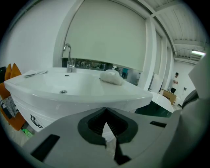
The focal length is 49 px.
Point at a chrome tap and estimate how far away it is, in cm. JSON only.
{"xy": [69, 61], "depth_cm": 38.9}
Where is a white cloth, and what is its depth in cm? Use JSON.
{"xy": [111, 77], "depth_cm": 32.0}
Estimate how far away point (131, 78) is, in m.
1.342
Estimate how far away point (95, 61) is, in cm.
69.6
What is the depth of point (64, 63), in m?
0.625
